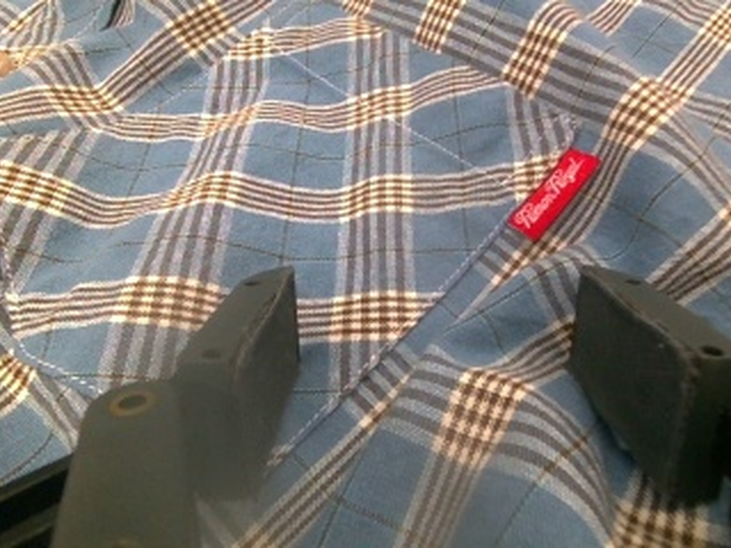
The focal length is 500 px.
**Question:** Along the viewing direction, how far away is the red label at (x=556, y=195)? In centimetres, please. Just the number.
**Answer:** 11.6

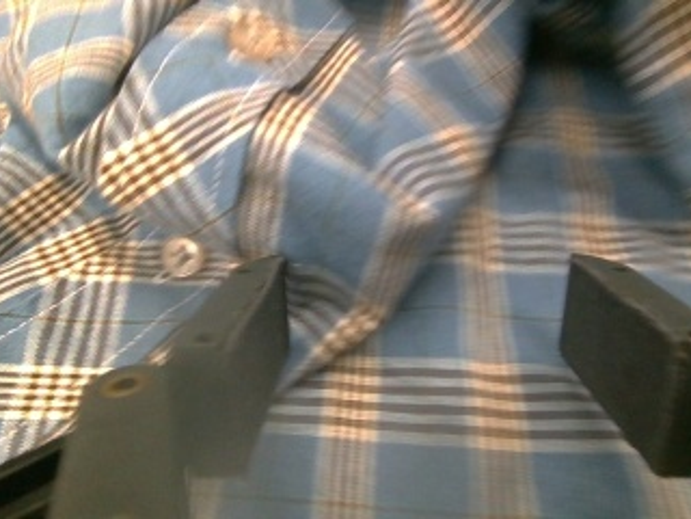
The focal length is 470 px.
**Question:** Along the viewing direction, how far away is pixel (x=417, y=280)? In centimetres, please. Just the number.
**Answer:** 12.7

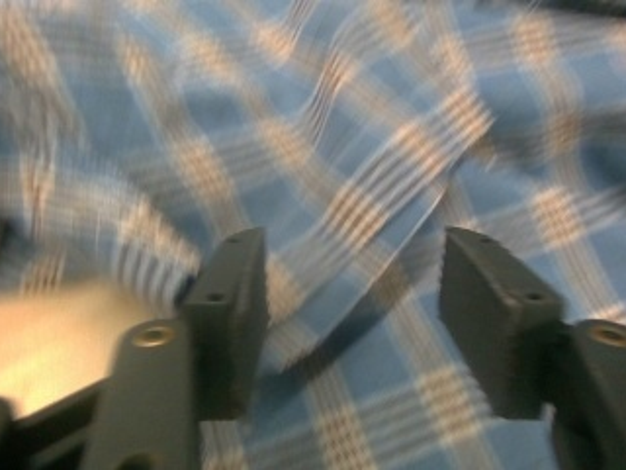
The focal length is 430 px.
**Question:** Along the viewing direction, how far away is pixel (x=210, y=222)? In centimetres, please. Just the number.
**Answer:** 14.7

